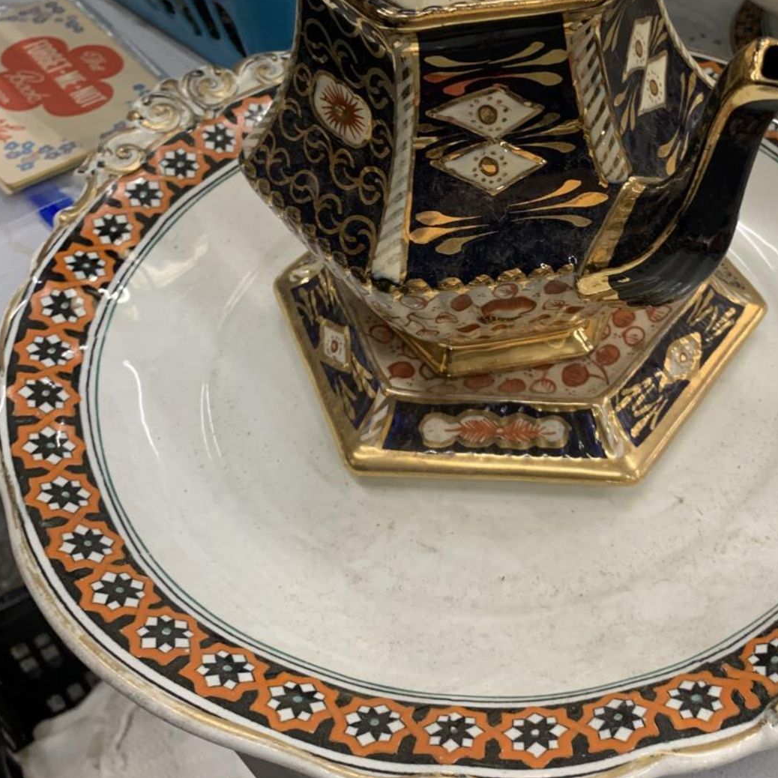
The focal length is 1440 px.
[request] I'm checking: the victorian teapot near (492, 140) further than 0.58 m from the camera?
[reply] nope
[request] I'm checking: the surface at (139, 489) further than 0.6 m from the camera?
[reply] nope
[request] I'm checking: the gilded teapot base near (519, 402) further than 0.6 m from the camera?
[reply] nope
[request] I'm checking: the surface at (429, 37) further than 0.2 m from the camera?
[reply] yep
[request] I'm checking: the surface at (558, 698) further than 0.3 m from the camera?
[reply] yep
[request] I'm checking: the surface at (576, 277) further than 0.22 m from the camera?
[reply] yep
